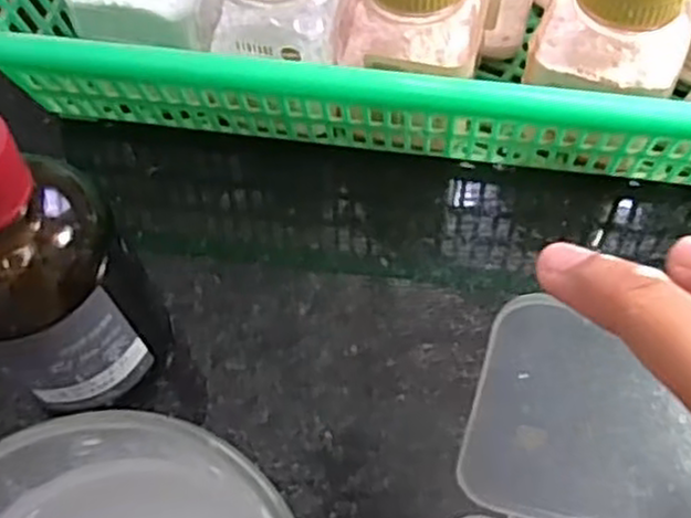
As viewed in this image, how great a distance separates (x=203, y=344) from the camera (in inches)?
9.36

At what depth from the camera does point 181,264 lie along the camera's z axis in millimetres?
249

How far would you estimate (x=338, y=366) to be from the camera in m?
0.233

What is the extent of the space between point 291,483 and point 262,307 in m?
0.050

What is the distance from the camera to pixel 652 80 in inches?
8.52

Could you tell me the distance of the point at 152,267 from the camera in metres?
0.247

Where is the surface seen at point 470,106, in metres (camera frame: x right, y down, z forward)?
(0.033, -0.041, 0.209)

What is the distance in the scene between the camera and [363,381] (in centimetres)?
23.1

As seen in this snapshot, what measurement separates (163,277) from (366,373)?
0.067 metres

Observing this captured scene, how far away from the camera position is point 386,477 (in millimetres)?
220

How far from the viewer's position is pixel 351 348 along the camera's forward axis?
235 mm

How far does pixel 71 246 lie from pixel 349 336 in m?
0.086

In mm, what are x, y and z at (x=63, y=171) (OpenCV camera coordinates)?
(-65, -21, 188)

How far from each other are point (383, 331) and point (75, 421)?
118mm

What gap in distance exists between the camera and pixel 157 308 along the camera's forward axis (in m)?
0.243

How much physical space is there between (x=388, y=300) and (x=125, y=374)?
76 millimetres

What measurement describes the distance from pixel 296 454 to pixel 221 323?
0.144ft

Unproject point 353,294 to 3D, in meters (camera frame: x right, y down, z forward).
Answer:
(0.003, 0.010, 0.243)
